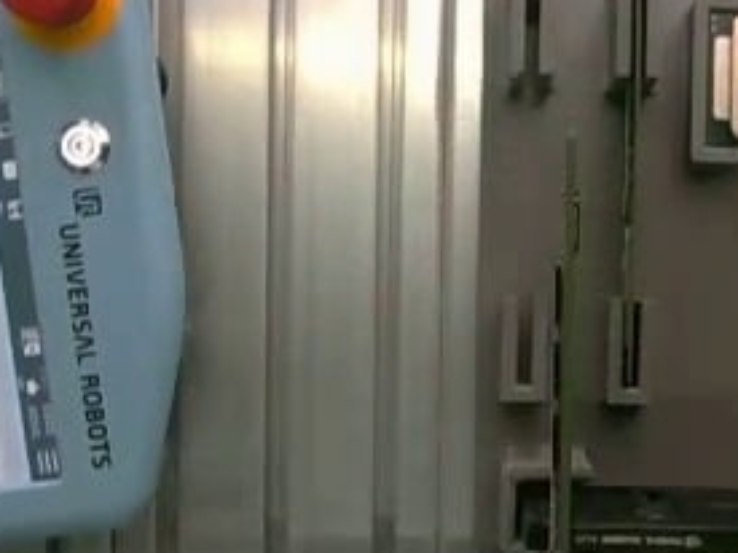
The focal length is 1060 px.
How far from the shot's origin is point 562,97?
0.380 meters

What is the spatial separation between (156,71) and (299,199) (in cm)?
6.5

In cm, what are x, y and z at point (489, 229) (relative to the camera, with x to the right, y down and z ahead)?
(4.4, -1.7, 38.2)

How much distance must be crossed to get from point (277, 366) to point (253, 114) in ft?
0.301

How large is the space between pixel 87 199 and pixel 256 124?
2.79 inches

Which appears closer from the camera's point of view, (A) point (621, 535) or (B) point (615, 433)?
(A) point (621, 535)

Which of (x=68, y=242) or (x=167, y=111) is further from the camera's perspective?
(x=167, y=111)

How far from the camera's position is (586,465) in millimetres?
350

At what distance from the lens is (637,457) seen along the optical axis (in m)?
0.367

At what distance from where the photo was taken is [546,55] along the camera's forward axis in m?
0.359

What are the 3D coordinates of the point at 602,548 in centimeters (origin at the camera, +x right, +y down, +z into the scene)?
(6.8, 8.0, 29.9)

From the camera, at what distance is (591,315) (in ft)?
1.221

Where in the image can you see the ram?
(564, 433)

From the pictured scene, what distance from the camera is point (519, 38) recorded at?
0.362 metres

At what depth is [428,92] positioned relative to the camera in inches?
15.51

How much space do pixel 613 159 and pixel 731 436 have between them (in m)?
0.108

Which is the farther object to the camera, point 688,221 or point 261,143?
point 261,143

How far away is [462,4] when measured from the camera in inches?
15.53
